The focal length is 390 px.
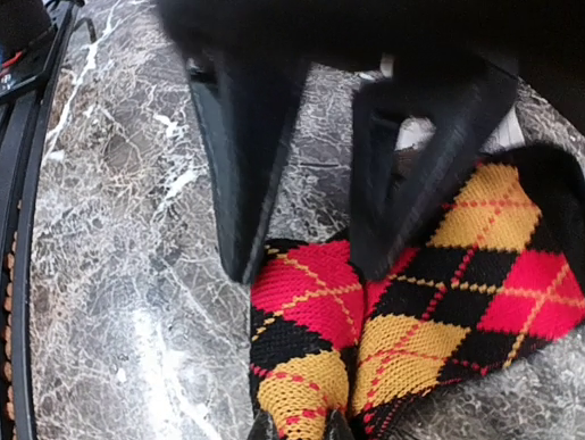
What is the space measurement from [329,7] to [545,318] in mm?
120

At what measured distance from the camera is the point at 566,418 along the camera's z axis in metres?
0.098

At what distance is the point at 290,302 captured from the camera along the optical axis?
0.105 m

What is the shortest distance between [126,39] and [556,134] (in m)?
0.328

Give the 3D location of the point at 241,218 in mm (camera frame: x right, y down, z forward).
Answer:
(-13, 0, 98)

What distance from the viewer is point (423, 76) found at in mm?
110

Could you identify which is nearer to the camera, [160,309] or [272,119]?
[272,119]

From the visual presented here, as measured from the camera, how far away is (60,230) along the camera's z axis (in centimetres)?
16.5

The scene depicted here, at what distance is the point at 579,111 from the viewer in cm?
17.7

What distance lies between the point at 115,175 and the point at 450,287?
6.39 inches

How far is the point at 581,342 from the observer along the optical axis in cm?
11.3

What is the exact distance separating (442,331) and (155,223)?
0.403ft

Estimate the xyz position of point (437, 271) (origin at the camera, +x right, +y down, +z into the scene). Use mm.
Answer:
(50, 17, 126)

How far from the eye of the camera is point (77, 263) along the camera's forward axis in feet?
0.501

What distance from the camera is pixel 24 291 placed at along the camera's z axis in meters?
0.146

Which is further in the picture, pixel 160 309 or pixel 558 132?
pixel 558 132

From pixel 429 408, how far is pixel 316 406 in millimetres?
49

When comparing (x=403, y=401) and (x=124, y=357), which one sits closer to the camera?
(x=403, y=401)

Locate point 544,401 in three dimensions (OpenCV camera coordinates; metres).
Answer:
(0.086, 0.061, 0.103)

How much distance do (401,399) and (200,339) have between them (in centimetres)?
7.1

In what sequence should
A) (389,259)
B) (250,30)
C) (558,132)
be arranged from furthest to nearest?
(558,132)
(389,259)
(250,30)

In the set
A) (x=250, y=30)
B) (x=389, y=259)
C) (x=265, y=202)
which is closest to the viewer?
(x=250, y=30)

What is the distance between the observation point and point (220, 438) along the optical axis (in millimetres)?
108
